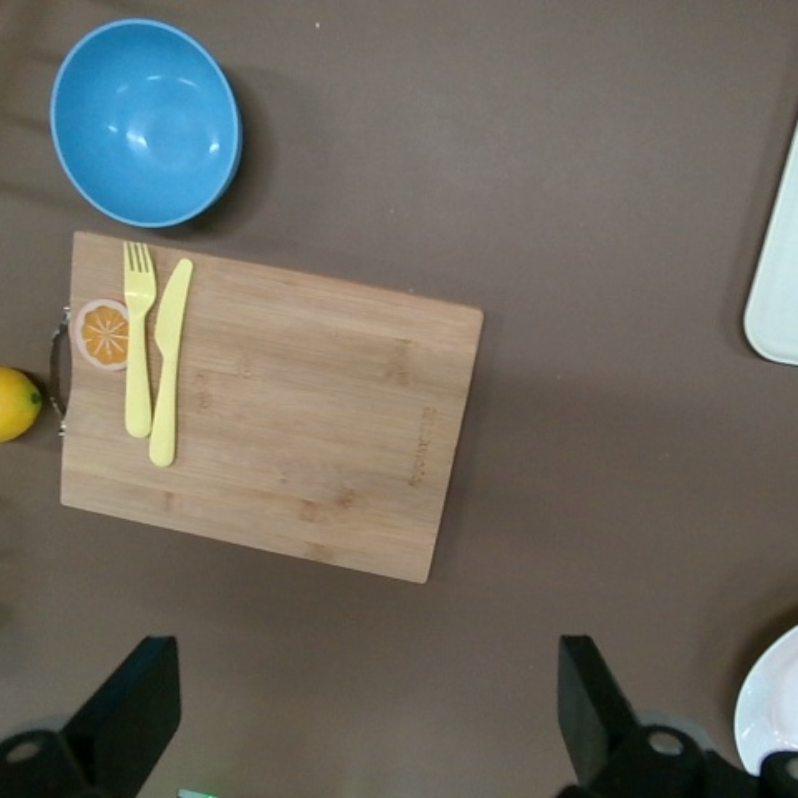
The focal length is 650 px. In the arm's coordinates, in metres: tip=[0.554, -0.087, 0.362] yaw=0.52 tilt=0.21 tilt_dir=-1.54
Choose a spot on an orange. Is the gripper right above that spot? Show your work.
Orange: at (100, 328)
Where the gripper would land: (441, 362)
Error right in the picture ~ -0.276 m
Error up in the picture ~ 0.030 m
Picture right, in the arm's axes = (cos(yaw), sin(yaw)) = (cos(0.52), sin(0.52)) = (0.868, 0.497)
Picture up, in the arm's axes = (-sin(yaw), cos(yaw)) = (-0.497, 0.868)
Move = error right * picture right + error up * picture up = -0.276 * (0.868, 0.497) + 0.030 * (-0.497, 0.868) = (-0.254, -0.111) m
Goal = tip + move = (0.554, -0.087) + (-0.254, -0.111) = (0.300, -0.198) m
Distance to move = sqrt((-0.254)**2 + (-0.111)**2) = 0.277 m
Lined up (within 0.02 m)? 0.277 >= 0.02, so no
